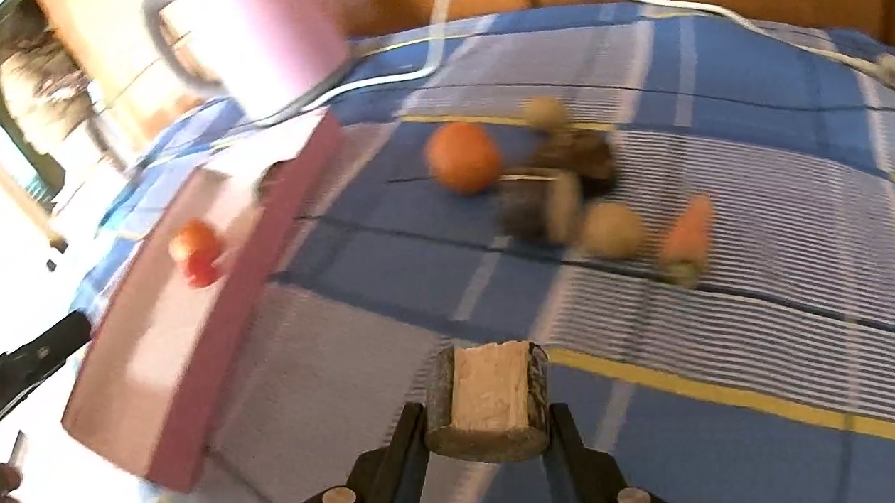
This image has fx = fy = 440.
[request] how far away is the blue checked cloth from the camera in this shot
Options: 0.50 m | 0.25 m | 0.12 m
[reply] 0.12 m
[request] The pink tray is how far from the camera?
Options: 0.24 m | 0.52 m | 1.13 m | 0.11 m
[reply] 0.24 m
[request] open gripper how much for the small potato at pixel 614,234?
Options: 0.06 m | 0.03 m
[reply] 0.03 m
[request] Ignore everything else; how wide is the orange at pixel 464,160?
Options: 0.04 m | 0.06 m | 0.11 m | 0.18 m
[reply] 0.04 m
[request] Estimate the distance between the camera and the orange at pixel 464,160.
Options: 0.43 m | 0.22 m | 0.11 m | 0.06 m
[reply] 0.22 m
